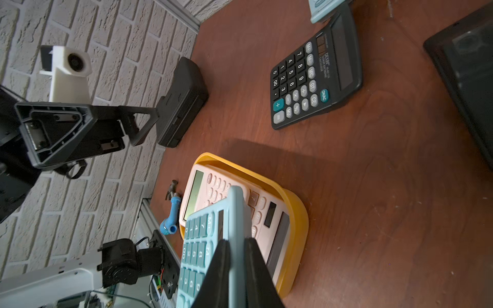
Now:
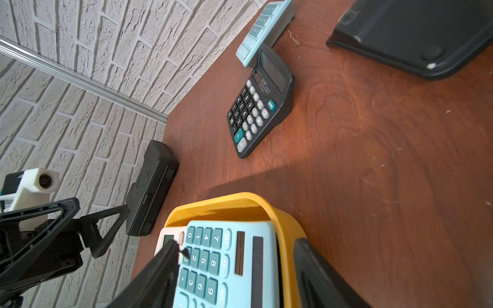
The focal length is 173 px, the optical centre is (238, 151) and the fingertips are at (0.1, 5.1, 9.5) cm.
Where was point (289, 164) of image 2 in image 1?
[317, 158]
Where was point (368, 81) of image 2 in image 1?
[437, 122]
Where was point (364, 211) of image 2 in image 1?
[361, 228]
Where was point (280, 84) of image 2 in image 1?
[344, 78]
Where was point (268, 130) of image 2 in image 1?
[310, 116]
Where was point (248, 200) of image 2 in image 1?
[271, 185]
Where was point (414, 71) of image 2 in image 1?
[483, 150]
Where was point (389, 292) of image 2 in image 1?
[348, 280]
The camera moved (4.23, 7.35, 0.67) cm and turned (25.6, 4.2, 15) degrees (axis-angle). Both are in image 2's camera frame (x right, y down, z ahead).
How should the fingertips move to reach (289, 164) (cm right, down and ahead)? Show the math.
Match in image 1: (317, 158)
Lens distortion: small
With the camera's turn undone = (317, 158) rotated by (-25.6, -4.2, -15) degrees = (319, 218)
Disparity in y = 218 - 164 = 54 px
Pixels from centre = 218 - 151 = 67 px
Depth = (focal length · move down - pixels from centre · move ahead) / disparity = (173 · 7.35 - 67 · 0.67) / 54 = (1271.55 - 44.89) / 54 = 1226.66 / 54 = 22.7 cm
Right of the camera = (x - centre x) · depth / focal length = (289 - 238) · 22.7 / 173 = 6.7 cm
Down from the camera = (y - centre y) · depth / focal length = (164 - 151) · 22.7 / 173 = 1.7 cm
Offset = (right, down, depth) - fingertips = (6.7, 1.7, 22.7) - (0.1, 5.1, 9.5) = (6.6, -3.4, 13.2) cm
Between the fingers? no
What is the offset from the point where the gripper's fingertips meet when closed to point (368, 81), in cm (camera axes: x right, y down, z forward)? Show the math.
Match in image 1: (437, 122)
Lens distortion: small
With the camera's turn undone = (437, 122) rotated by (-25.6, -4.2, -15) degrees = (401, 154)
Disparity in y = 154 - 81 = 73 px
Pixels from centre = 154 - 151 = 3 px
Depth = (focal length · move down - pixels from centre · move ahead) / disparity = (173 · 7.35 - 3 · 0.67) / 73 = (1271.55 - 2.01) / 73 = 1269.54 / 73 = 17.4 cm
Right of the camera ≈ 13.2 cm
Down from the camera ≈ -6.5 cm
Offset = (right, down, depth) - fingertips = (13.2, -6.5, 17.4) - (0.1, 5.1, 9.5) = (13.1, -11.6, 7.9) cm
Between the fingers? no
